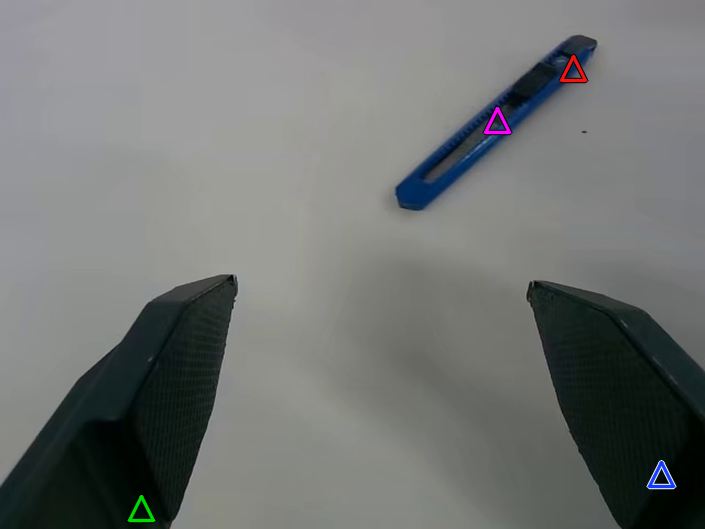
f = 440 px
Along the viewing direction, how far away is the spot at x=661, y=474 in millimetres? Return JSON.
{"estimate_mm": 60}
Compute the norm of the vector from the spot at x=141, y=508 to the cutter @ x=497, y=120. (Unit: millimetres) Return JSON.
{"estimate_mm": 183}
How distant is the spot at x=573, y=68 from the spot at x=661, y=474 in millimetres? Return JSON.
{"estimate_mm": 186}
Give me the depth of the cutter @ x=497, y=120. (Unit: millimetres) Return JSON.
{"estimate_mm": 186}
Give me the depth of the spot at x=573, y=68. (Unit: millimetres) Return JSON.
{"estimate_mm": 192}
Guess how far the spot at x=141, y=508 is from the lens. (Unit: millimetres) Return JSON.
{"estimate_mm": 63}
